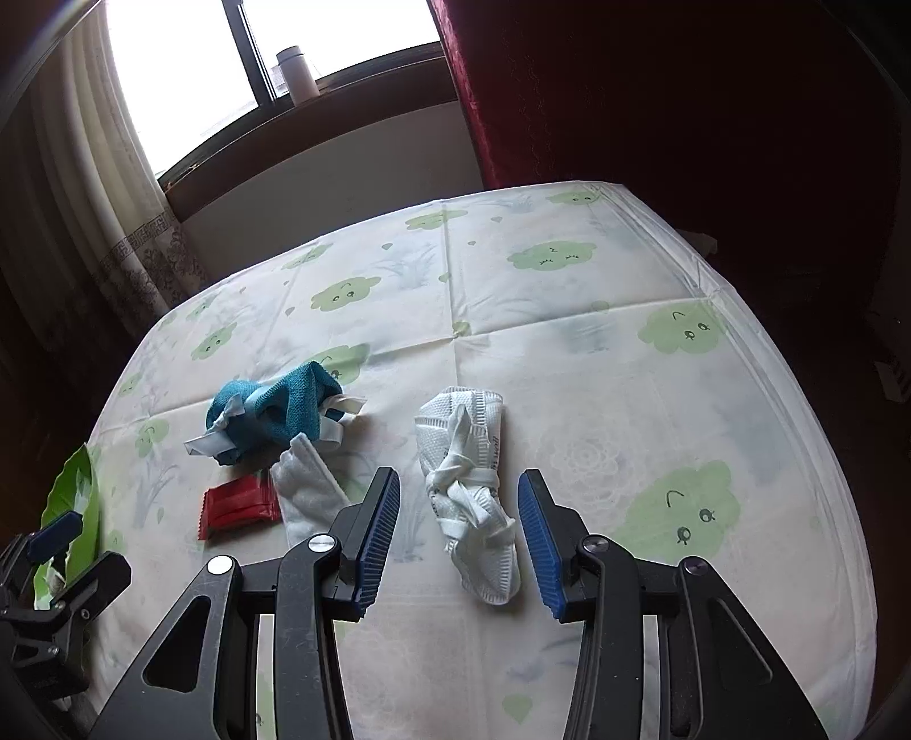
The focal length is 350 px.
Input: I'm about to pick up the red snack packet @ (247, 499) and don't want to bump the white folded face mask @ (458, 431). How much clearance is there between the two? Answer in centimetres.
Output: 9 cm
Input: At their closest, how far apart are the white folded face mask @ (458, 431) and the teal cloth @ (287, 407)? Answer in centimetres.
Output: 5 cm
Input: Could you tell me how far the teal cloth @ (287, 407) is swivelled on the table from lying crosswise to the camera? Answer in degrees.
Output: 2 deg
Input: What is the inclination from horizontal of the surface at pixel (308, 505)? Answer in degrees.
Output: 39 deg
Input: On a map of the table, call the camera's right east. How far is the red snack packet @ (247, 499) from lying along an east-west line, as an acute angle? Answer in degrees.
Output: 17 deg
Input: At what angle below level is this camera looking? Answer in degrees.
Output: 47 deg
